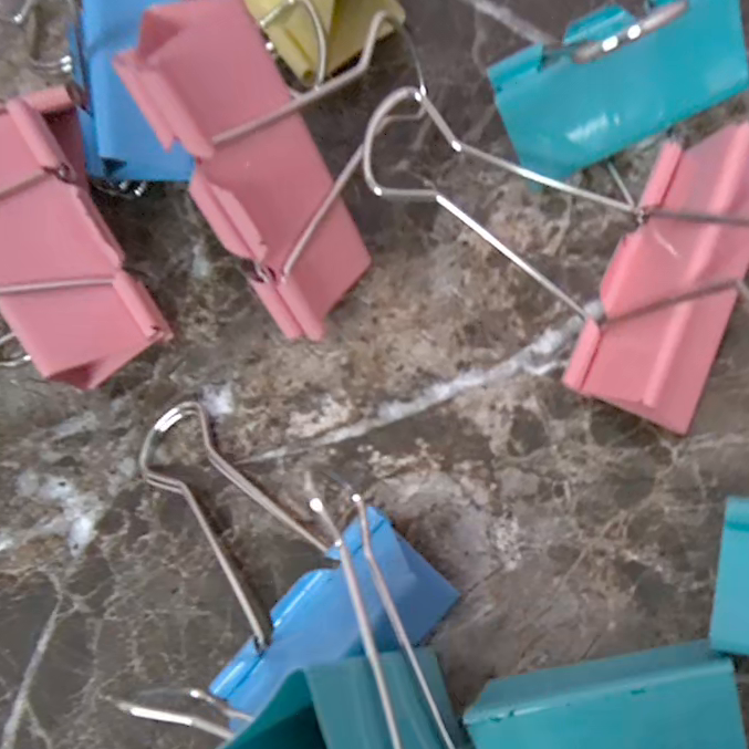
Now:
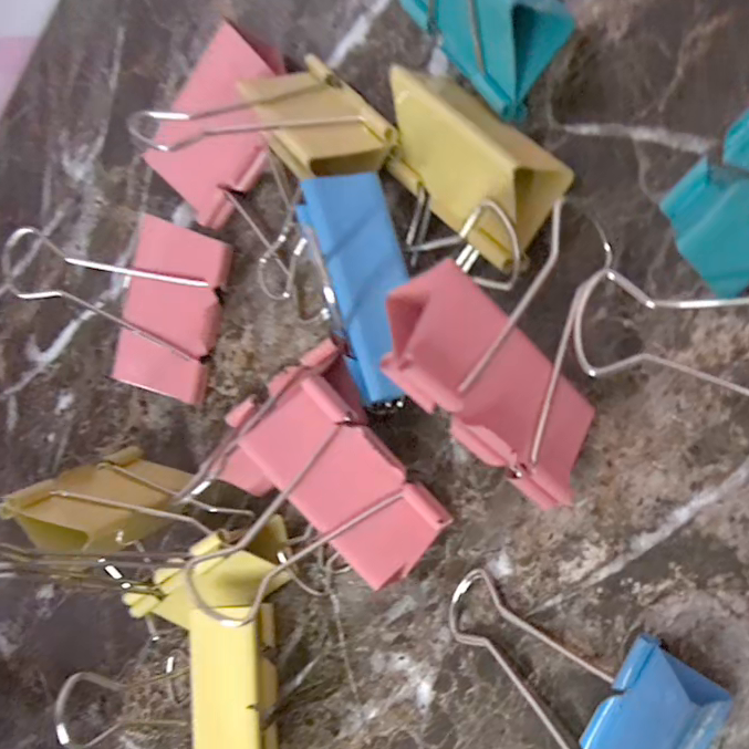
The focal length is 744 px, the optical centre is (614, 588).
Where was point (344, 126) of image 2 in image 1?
out of view
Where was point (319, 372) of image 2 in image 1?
[38, 110]
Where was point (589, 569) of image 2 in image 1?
[325, 426]
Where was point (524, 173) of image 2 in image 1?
out of view
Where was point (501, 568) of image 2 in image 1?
[220, 404]
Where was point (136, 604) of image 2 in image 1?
out of view
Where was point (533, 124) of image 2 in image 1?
out of view
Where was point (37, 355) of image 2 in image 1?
out of view
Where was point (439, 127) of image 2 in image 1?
out of view
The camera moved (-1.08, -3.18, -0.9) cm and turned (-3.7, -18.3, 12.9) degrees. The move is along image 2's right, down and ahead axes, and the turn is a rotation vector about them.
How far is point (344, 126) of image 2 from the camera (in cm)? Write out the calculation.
Match in image 1: out of view, so can't triangulate
Depth ≈ 20.1 cm
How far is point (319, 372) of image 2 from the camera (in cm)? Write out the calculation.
Match in image 1: (38, 110)
Lens distortion: small, but non-square pixels can throw off triangulation
Depth ≈ 20.8 cm
